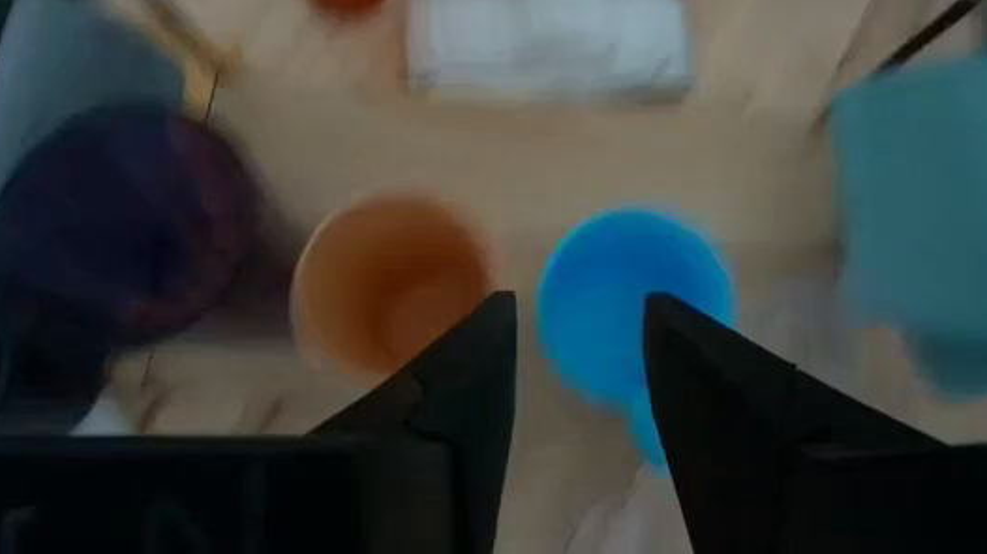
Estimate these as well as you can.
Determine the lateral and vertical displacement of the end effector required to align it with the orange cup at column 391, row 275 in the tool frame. left by 77 mm, then down by 64 mm
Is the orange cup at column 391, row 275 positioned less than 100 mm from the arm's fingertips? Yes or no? no
